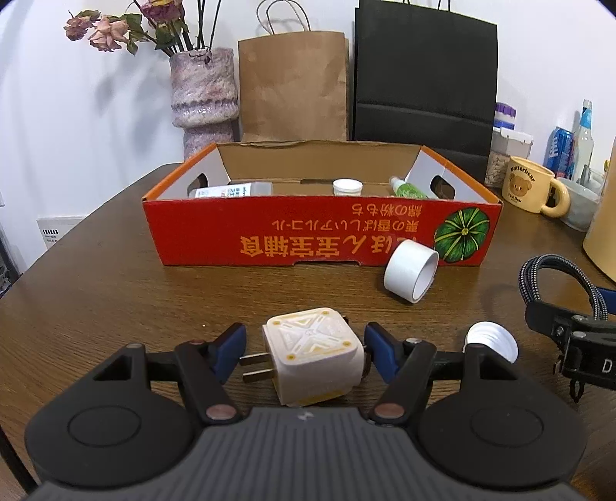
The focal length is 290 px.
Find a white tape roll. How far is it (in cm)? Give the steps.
Position in the image: (411, 274)
Opposite edges: (398, 296), (423, 245)
Span in the image = √((423 − 398)² + (296 − 245)²) = 57 px
True span ≈ 4.1 cm
Distance = focal length × true span ÷ span in the image = 290 × 4.1 ÷ 57 = 20.9 cm
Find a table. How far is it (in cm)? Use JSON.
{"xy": [115, 277], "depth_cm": 24.0}
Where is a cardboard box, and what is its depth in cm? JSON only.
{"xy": [323, 239], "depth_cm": 23.5}
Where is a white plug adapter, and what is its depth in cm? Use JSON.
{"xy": [313, 360], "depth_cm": 11.3}
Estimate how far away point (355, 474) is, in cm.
3.9
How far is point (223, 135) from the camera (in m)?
0.488
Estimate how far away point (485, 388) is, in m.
0.059
